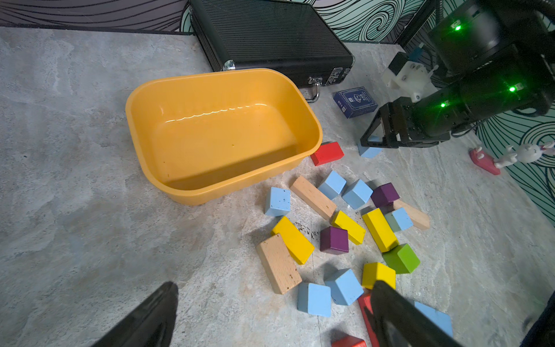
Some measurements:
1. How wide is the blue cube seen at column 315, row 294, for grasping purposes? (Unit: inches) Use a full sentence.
The true width of the blue cube seen at column 315, row 294 is 1.5 in.
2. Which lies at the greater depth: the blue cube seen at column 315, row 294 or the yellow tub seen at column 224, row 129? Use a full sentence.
Between the blue cube seen at column 315, row 294 and the yellow tub seen at column 224, row 129, the greater distance from the camera belongs to the yellow tub.
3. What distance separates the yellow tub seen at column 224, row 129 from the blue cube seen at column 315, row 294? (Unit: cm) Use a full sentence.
A string stretched from the yellow tub seen at column 224, row 129 to the blue cube seen at column 315, row 294 would measure 26.0 cm.
